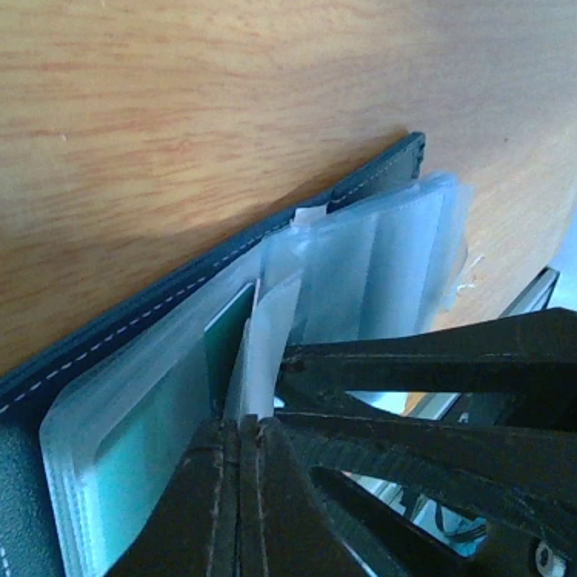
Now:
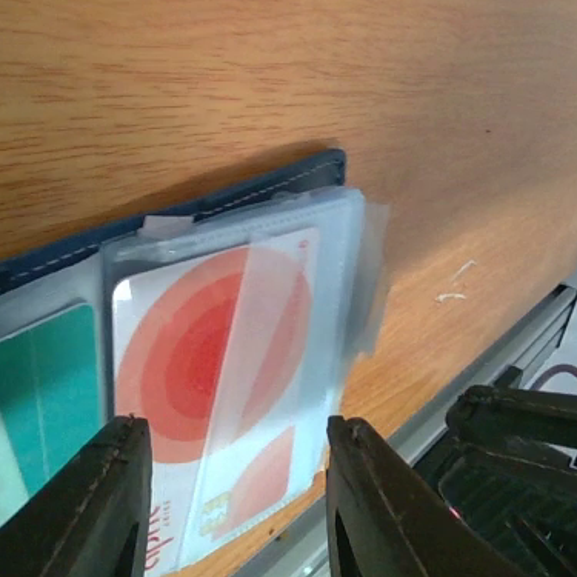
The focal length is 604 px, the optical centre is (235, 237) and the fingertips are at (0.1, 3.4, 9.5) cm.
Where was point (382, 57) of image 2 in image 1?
[438, 90]
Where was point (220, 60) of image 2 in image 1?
[333, 110]
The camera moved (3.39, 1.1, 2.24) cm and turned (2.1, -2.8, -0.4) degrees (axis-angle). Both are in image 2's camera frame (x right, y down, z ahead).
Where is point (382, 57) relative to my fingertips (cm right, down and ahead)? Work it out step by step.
In image 1: (438, 90)
Lens distortion: small
Without the rotation = (438, 90) rotated by (-2.1, 2.8, 0.4) degrees = (471, 112)
Disparity in x = 471 - 382 = 89 px
Pixels from centre = 471 - 235 = 236 px
Depth = (focal length * move right - pixels from centre * move ahead) / disparity = (604 * 3.39 - 236 * 2.24) / 89 = (2047.56 - 528.64) / 89 = 1518.92 / 89 = 17.1 cm
Right of the camera = (x - centre x) * depth / focal length = (382 - 235) * 17.1 / 604 = 4.2 cm
Down from the camera = (y - centre y) * depth / focal length = (57 - 237) * 17.1 / 604 = -5.1 cm
From the fingertips = (right, down, depth) - fingertips = (4.2, -5.1, 17.1) - (0.1, 3.4, 9.5) = (4.1, -8.5, 7.6) cm
Between the fingers? no
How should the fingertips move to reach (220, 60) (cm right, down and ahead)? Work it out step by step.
In image 1: (333, 110)
Lens distortion: small
Without the rotation = (333, 110) rotated by (-2.1, 2.8, 0.4) degrees = (364, 133)
Disparity in x = 364 - 220 = 144 px
Pixels from centre = 364 - 235 = 129 px
Depth = (focal length * move right - pixels from centre * move ahead) / disparity = (604 * 3.39 - 129 * 2.24) / 144 = (2047.56 - 288.96) / 144 = 1758.6 / 144 = 12.2 cm
Right of the camera = (x - centre x) * depth / focal length = (220 - 235) * 12.2 / 604 = -0.3 cm
Down from the camera = (y - centre y) * depth / focal length = (60 - 237) * 12.2 / 604 = -3.6 cm
From the fingertips = (right, down, depth) - fingertips = (-0.3, -3.6, 12.2) - (0.1, 3.4, 9.5) = (-0.4, -7.0, 2.7) cm
Between the fingers? no
